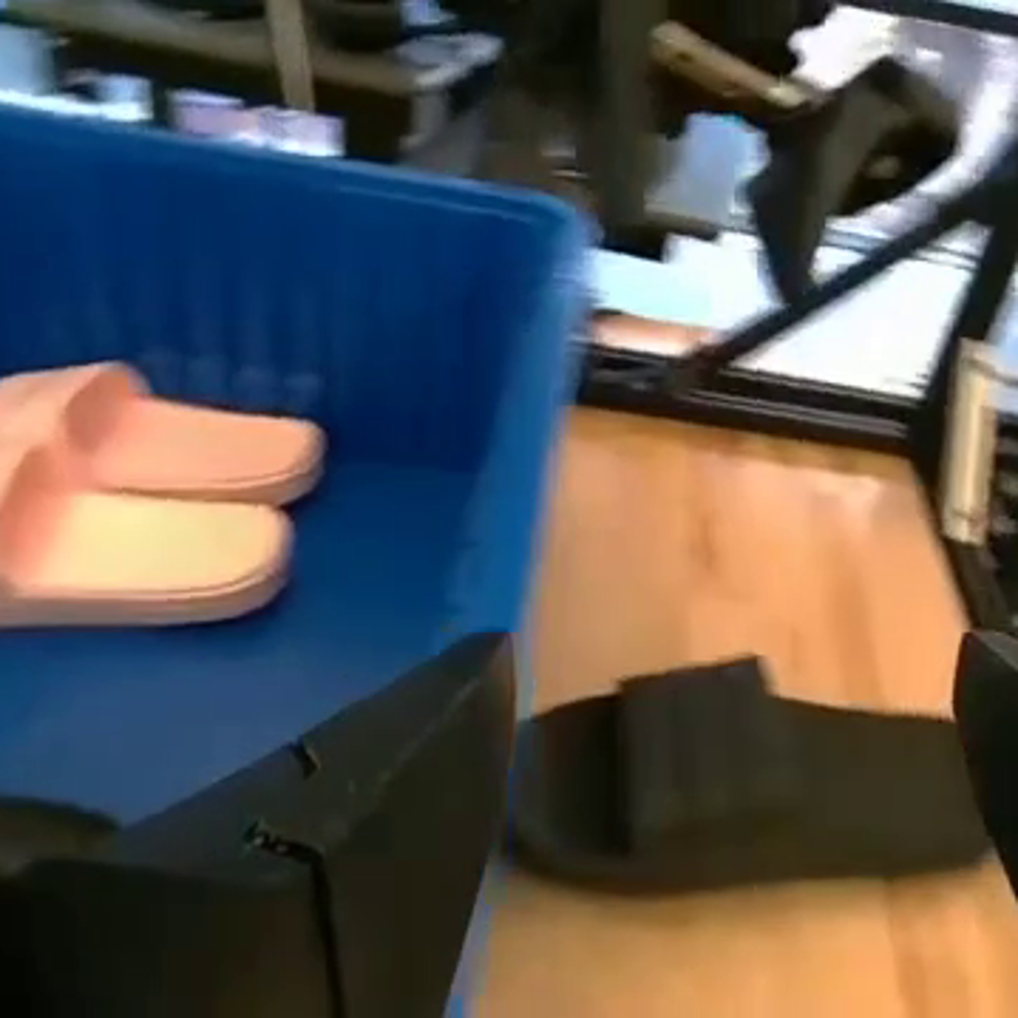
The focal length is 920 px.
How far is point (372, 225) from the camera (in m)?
0.551
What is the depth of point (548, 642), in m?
0.556
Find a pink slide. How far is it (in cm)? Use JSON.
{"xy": [157, 446], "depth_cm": 58.1}
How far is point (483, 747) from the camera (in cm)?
10.3
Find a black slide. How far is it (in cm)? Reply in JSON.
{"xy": [707, 786], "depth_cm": 40.2}
